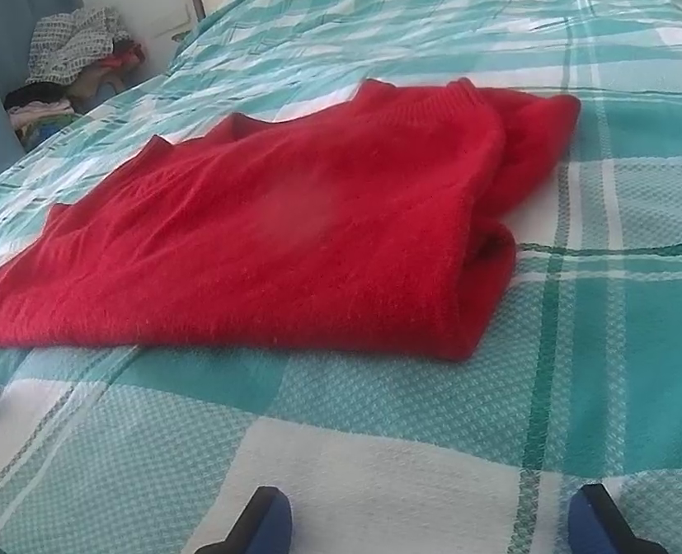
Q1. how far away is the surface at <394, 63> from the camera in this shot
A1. 46.8cm

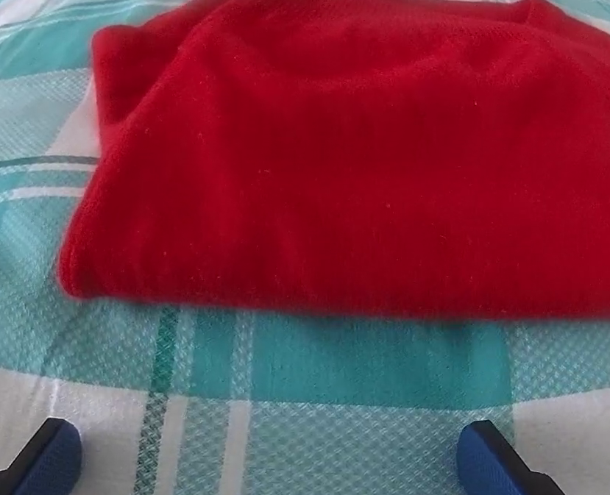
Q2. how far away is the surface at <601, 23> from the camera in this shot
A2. 31.1cm

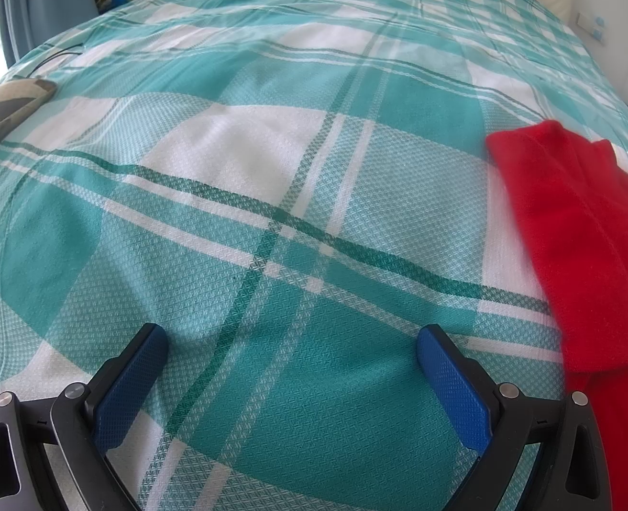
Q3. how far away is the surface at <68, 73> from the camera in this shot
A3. 23.5cm

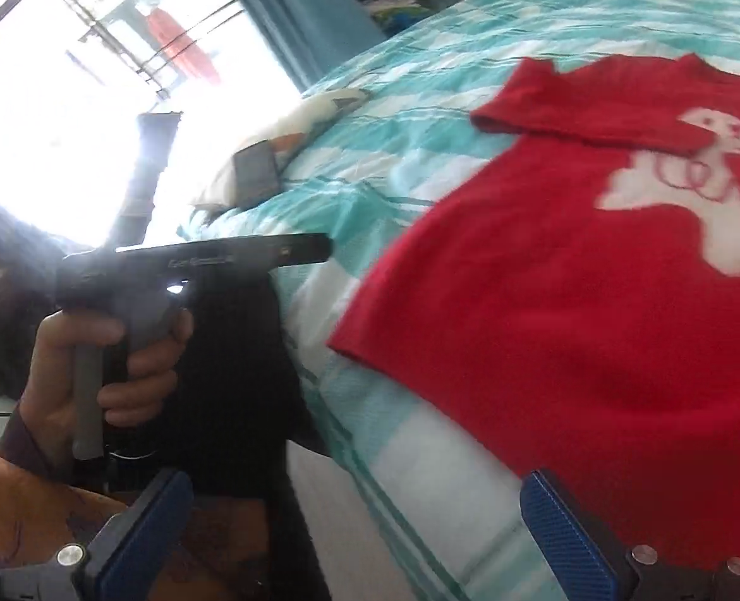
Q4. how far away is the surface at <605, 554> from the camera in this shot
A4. 5.9cm

